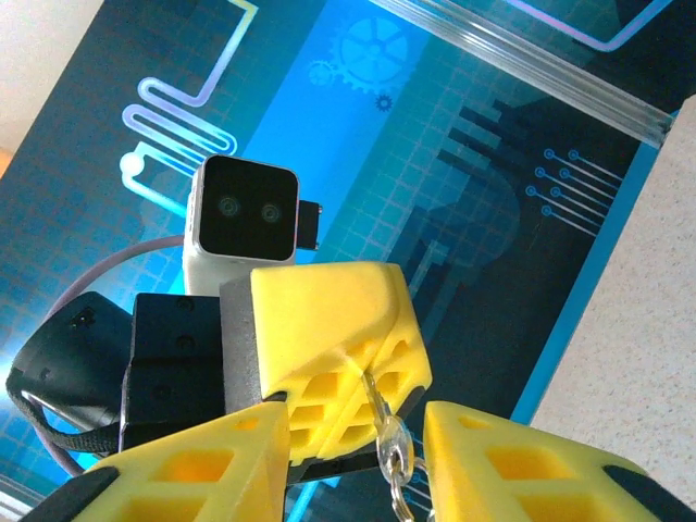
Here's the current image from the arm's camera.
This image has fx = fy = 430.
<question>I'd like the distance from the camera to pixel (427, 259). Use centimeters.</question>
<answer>Approximately 72 centimeters.</answer>
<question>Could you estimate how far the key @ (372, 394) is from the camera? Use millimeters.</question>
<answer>Depth: 103 millimeters.</answer>
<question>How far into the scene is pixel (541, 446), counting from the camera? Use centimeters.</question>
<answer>I'd say 7 centimeters.</answer>
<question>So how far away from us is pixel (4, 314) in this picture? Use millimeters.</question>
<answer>Looks like 695 millimeters.</answer>
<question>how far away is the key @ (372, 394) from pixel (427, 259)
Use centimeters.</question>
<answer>Just about 64 centimeters.</answer>
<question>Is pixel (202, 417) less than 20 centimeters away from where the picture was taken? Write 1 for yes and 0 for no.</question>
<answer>1</answer>
